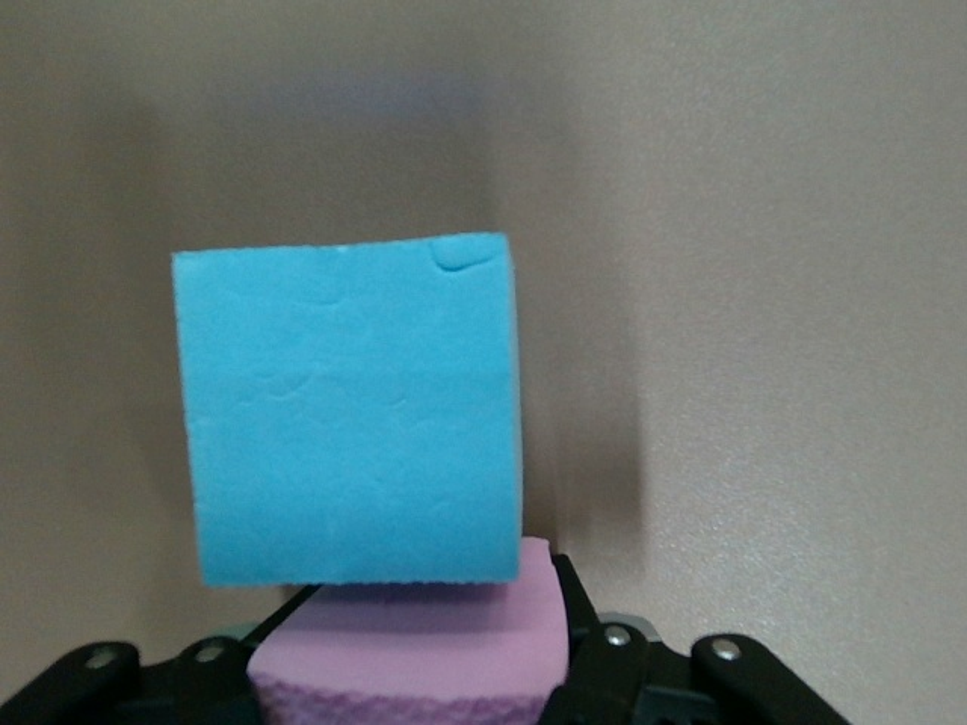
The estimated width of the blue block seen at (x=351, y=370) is 5.9 centimeters.
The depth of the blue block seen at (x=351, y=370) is 10.1 centimeters.
